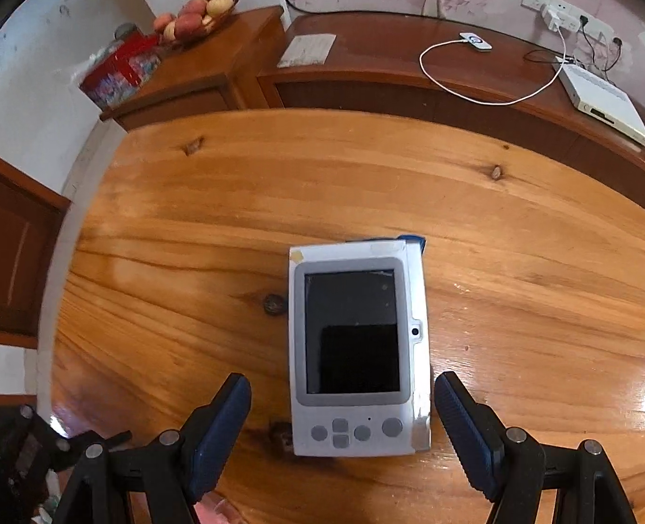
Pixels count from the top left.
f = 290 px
Can you tell how far the spot at x=175, y=361 is from the camera, in inches?
5.7 inches
Compute the depth of the spot at x=365, y=270 in camera coordinates. In inches, please.
4.6 inches
What's the range from the camera to the spot at x=283, y=249, in inches?
6.0 inches
